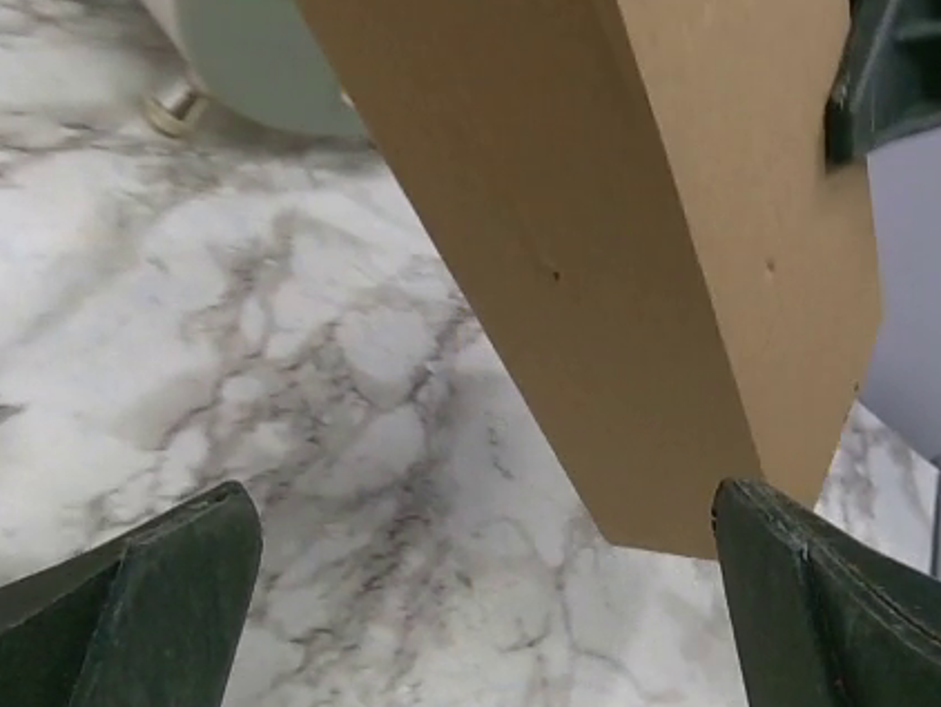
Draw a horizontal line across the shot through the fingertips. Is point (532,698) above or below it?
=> below
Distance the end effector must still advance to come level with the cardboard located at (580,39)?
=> 1.3 inches
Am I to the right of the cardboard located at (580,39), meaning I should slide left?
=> no
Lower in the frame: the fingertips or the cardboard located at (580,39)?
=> the fingertips
